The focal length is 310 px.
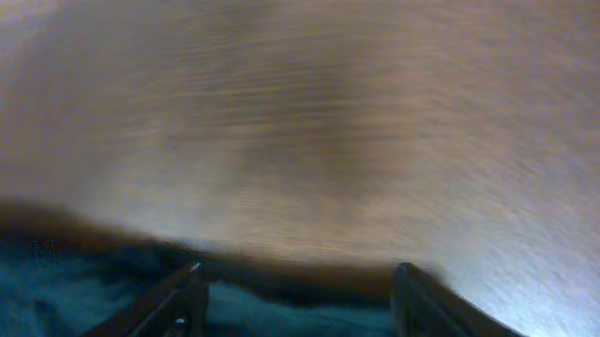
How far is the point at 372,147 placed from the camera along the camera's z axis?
0.151m

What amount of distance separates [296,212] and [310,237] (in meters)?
0.015

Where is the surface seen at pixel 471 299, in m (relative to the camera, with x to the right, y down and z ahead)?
(0.079, 0.060, 0.138)

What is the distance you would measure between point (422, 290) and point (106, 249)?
0.680 feet

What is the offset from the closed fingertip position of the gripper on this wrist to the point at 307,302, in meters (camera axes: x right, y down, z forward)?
(0.005, 0.037, 0.066)

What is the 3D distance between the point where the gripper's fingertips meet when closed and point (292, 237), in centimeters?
6.9

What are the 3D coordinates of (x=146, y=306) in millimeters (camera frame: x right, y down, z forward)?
(-32, 30, 64)

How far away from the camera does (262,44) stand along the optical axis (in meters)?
0.170

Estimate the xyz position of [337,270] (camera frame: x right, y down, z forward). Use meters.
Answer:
(0.021, 0.053, 0.156)

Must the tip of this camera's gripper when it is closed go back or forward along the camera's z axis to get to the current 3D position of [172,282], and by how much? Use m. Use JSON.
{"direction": "back", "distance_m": 0.018}

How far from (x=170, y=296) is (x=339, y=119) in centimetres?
11.3

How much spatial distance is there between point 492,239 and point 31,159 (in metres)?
0.305

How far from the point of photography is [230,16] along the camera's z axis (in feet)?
0.576

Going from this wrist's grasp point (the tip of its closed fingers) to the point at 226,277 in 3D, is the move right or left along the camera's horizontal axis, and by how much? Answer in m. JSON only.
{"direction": "left", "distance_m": 0.041}

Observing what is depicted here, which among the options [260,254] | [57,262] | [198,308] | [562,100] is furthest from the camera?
[57,262]

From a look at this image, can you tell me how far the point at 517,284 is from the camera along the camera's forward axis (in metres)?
0.132

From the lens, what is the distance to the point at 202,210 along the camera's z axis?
181 mm

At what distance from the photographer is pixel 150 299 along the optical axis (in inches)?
2.67

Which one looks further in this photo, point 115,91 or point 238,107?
point 115,91

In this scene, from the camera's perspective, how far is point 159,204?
0.191 m

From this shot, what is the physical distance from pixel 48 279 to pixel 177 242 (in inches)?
4.67

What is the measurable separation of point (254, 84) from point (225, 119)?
2.6 centimetres

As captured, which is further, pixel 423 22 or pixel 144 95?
pixel 144 95

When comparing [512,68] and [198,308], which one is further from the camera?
[512,68]

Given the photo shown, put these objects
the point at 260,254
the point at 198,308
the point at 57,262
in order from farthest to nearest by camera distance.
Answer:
the point at 57,262 → the point at 260,254 → the point at 198,308

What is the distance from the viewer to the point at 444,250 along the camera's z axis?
141mm

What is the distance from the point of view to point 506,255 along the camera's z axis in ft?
0.437
